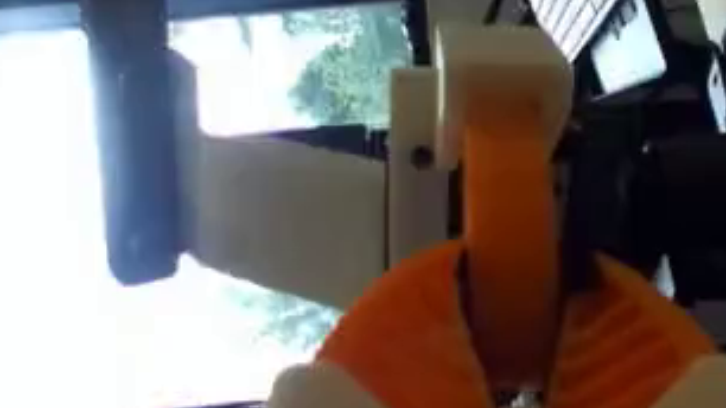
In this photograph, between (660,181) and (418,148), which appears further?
(660,181)

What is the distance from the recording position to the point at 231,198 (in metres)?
0.350

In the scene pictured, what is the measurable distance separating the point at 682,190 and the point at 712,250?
4.0 cm

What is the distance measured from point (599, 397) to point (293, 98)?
161.60 inches

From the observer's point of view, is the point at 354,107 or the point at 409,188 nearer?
the point at 409,188

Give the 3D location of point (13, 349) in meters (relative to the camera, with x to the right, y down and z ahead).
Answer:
(-1.317, 0.564, 3.568)

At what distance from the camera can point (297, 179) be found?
336 millimetres

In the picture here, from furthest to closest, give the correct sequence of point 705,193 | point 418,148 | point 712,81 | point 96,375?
point 96,375 > point 712,81 > point 705,193 > point 418,148

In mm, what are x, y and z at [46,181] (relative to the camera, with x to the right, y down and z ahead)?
(-1297, -89, 3896)

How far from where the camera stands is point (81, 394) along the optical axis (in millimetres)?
3490

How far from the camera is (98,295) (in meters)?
3.655

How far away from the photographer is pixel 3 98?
411.0 cm

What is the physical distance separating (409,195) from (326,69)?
13.139 feet

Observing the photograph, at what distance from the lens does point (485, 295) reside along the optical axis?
17.8 centimetres

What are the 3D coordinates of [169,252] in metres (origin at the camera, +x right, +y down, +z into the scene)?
(-0.076, 0.020, 0.365)

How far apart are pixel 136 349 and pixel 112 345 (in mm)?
93

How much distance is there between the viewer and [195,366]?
351.8cm

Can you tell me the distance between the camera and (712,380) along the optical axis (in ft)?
0.473

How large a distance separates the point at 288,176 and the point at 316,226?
23 mm

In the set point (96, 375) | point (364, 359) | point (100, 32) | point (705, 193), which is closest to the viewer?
point (364, 359)

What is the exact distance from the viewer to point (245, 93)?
13.909 ft

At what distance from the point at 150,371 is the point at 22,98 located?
141.3 cm

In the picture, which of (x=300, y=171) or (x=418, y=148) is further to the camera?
(x=300, y=171)
